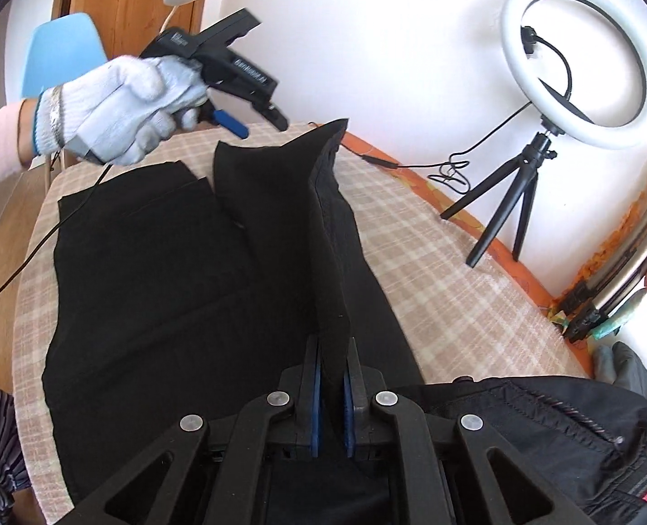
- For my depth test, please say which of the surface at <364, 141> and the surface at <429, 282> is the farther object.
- The surface at <364, 141>
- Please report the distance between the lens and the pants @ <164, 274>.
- 8.1 in
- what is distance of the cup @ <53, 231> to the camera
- Not in view
